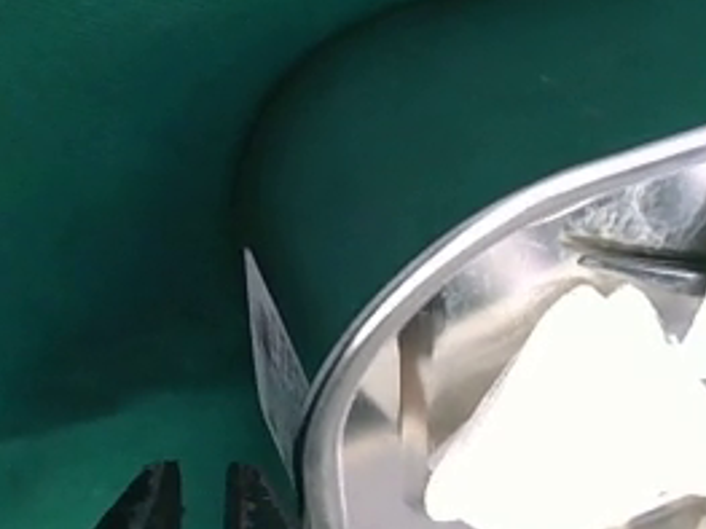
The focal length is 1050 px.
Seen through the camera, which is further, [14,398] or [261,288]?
[14,398]

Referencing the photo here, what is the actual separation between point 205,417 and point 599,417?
0.235 ft

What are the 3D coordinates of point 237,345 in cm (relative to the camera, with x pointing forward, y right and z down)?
(15.7, -1.8, 1.2)

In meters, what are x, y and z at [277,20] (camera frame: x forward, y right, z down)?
(0.125, -0.009, -0.029)

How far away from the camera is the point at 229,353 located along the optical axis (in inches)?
6.22

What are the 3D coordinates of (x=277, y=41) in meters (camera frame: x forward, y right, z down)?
(0.127, -0.009, -0.027)

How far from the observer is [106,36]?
0.385 feet

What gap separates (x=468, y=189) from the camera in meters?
0.10

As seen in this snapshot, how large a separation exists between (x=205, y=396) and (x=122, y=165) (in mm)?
47

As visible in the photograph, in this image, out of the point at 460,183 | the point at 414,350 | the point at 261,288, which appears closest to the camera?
the point at 460,183

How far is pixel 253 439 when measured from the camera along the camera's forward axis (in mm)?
173

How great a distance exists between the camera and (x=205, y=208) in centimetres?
13.9

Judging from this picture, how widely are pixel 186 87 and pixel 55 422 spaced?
58mm

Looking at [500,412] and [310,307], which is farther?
[500,412]

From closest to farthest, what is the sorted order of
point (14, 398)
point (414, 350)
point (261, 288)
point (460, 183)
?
point (460, 183) < point (261, 288) < point (14, 398) < point (414, 350)

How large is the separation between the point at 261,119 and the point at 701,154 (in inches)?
2.11

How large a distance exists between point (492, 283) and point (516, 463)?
0.04 metres

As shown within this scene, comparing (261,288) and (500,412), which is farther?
(500,412)

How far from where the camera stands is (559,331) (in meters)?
0.17

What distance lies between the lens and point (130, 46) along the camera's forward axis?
0.12 m

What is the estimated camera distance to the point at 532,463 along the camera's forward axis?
0.619 feet

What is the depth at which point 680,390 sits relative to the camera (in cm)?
19.6

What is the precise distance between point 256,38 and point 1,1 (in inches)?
1.20
